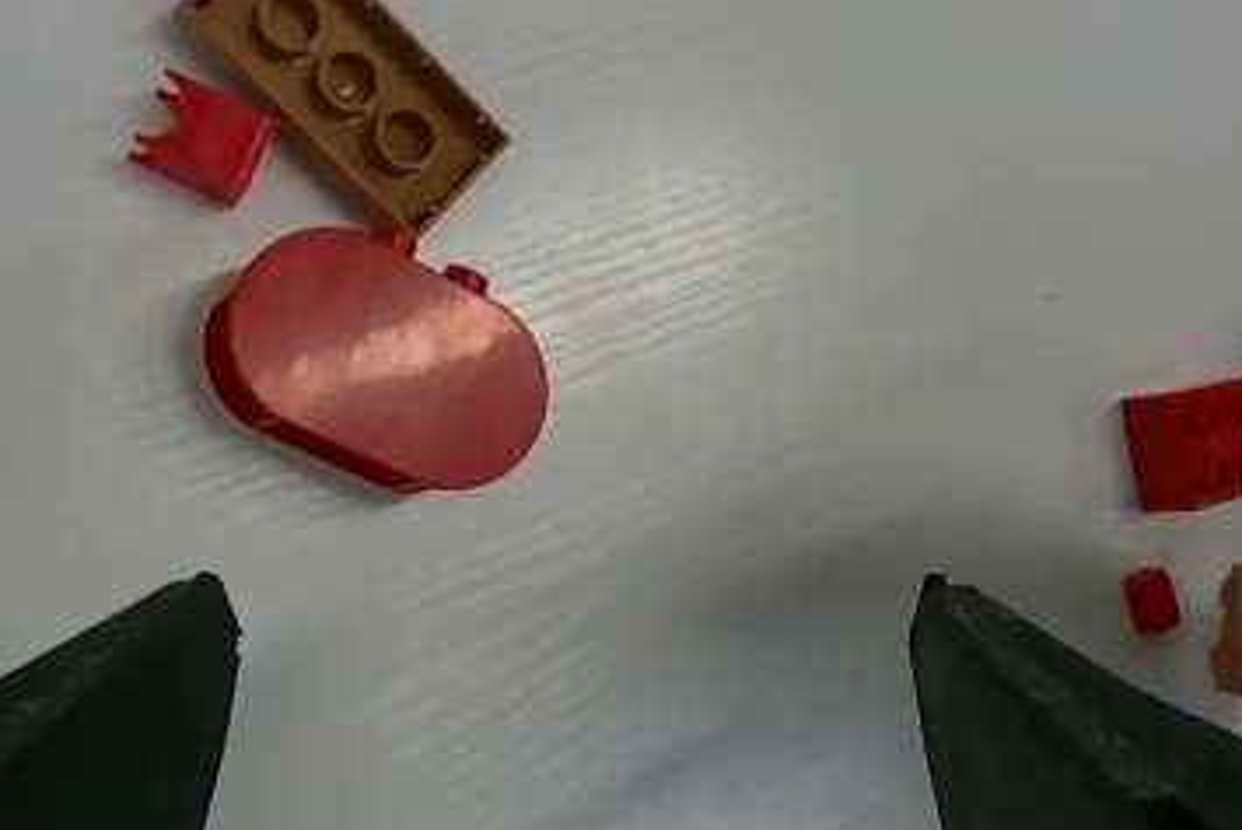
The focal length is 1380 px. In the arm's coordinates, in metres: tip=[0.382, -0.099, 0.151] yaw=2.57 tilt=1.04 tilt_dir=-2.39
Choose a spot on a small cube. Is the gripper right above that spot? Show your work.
Small cube: pixel (1156, 611)
Where the gripper would land: (322, 615)
Error right in the image ≈ 0.222 m
Error up in the image ≈ -0.001 m
Image right, in the arm's axes = (cos(yaw), sin(yaw)) = (cos(2.57), sin(2.57)) = (-0.841, 0.541)
Image up, in the arm's axes = (-sin(yaw), cos(yaw)) = (-0.541, -0.841)
Move = error right × image right + error up × image up = 0.222 × (-0.841, 0.541) + (-0.001) × (-0.541, -0.841) = (-0.186, 0.121) m
Goal = tip + move = (0.382, -0.099) + (-0.186, 0.121) = (0.196, 0.022) m
Length of the move = √((-0.186)² + 0.121²) = 0.222 m
Lined up (within 0.02 m)? 0.222 ≥ 0.02, so no
